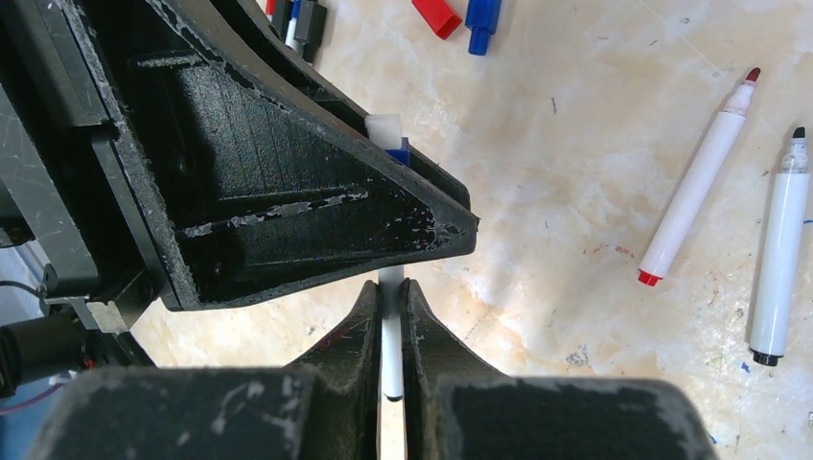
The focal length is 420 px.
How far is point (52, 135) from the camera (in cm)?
8.4
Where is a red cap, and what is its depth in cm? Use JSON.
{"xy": [647, 278], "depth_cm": 16.9}
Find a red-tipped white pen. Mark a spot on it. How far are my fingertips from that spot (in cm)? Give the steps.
Where the fingertips would meet: at (395, 290), depth ~ 14.9 cm
Red-tipped white pen: at (730, 120), depth ~ 15.2 cm
Ahead = object depth - fingertip depth = 15.2 - 14.9 = 0.3 cm
Right of the fingertips ~ 12.4 cm
Down from the fingertips ~ -6.2 cm
Distance = sqrt(ahead**2 + right**2 + down**2) = sqrt(0.3**2 + 12.4**2 + (-6.2)**2) = 13.9 cm
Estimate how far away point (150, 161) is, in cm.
9.1
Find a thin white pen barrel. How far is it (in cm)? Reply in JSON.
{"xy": [390, 275], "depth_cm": 13.7}
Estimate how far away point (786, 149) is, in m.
0.150
